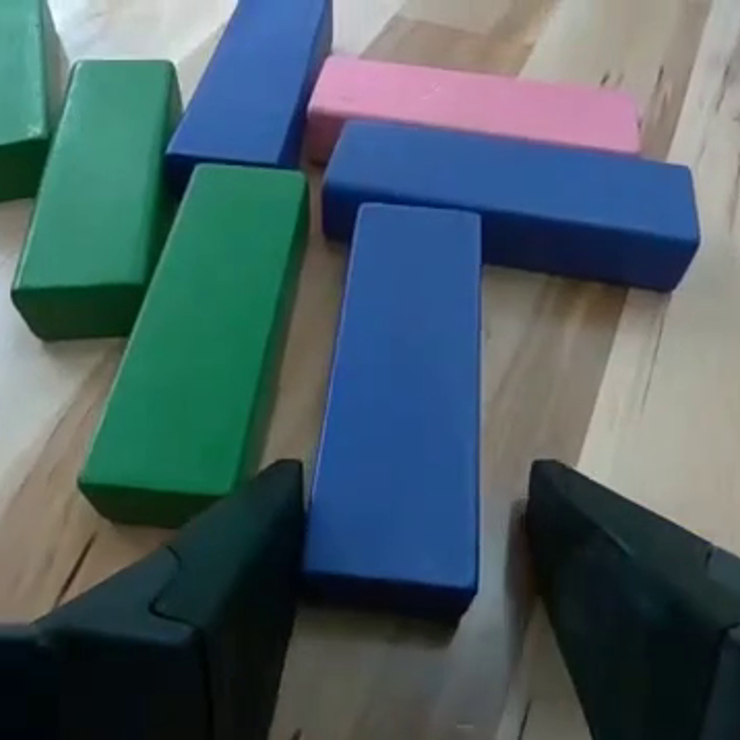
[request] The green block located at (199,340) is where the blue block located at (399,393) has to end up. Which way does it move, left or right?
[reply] Left
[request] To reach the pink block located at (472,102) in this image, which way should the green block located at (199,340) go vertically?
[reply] Up
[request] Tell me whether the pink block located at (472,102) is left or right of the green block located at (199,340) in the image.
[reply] Right
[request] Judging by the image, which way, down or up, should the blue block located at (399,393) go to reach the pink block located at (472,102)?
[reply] Up
